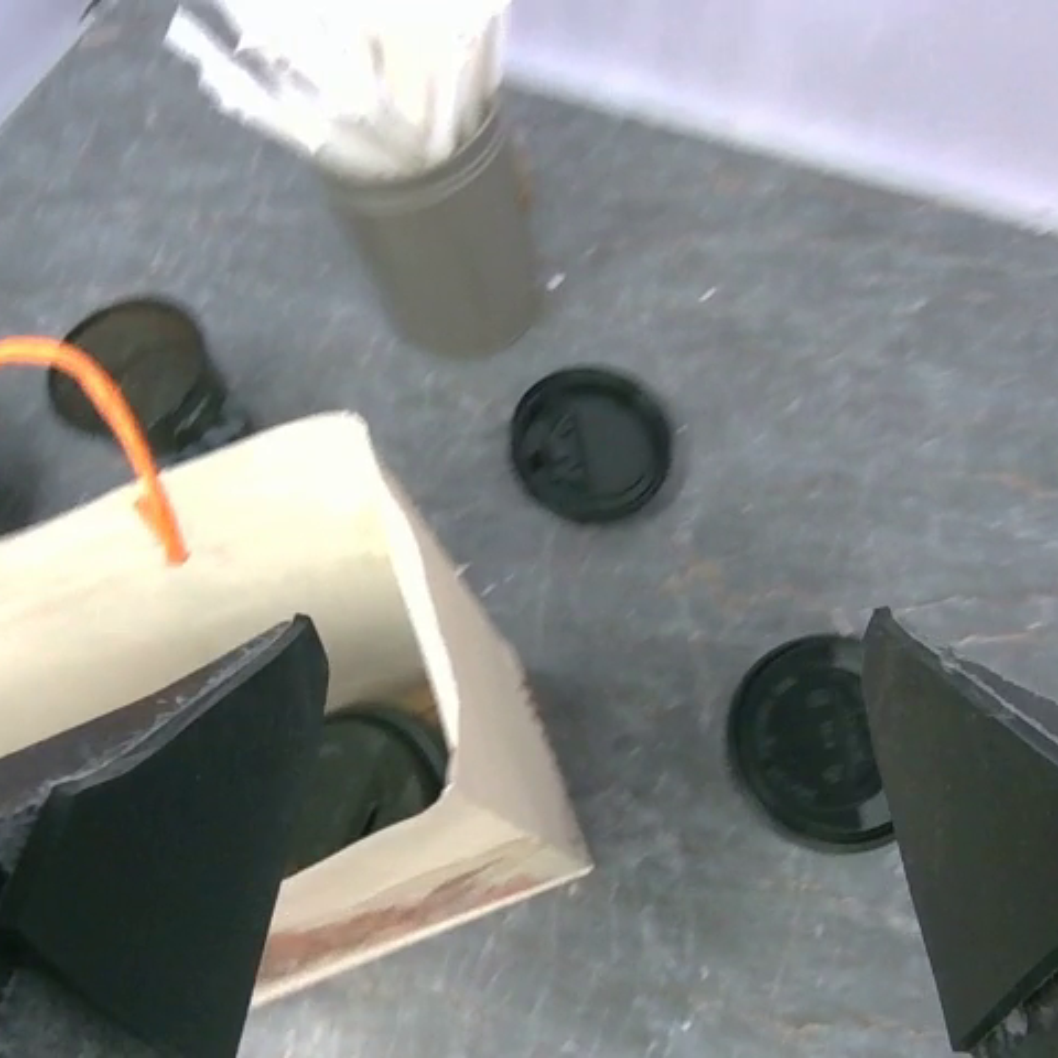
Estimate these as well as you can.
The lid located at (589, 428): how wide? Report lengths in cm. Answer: 9.0
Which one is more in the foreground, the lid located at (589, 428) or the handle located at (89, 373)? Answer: handle
